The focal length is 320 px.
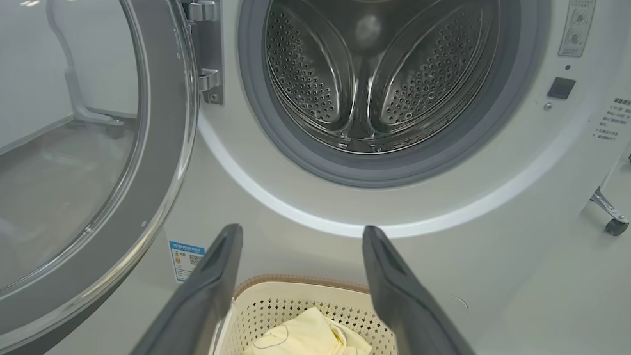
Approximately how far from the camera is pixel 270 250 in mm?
491

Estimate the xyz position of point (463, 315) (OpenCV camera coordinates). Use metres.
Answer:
(0.242, 0.226, 0.515)

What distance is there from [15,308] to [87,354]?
0.383m

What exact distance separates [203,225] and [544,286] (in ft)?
2.493

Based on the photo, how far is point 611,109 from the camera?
0.330m

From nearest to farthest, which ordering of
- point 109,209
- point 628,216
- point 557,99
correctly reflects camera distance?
point 109,209, point 557,99, point 628,216

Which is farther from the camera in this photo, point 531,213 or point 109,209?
point 531,213

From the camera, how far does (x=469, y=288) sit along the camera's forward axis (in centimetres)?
48.3

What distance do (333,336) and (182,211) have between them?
0.295m

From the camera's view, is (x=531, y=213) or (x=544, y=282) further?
(x=544, y=282)

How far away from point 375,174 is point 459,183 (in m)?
0.108

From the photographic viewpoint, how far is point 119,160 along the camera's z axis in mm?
266

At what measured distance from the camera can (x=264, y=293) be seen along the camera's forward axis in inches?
18.73

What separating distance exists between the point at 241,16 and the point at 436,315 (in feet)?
1.142

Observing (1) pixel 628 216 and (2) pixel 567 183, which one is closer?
(2) pixel 567 183

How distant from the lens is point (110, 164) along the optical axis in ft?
0.856

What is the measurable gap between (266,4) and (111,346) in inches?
21.68

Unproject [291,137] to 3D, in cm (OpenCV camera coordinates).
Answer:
(-3.2, -5.1, 40.7)

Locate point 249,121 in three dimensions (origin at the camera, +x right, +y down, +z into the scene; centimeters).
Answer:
(-8.4, -7.2, 40.1)

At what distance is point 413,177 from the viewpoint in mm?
417

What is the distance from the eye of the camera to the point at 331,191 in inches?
17.61

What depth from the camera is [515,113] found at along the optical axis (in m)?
0.362

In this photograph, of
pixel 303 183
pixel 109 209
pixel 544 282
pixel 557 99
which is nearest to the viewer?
pixel 109 209
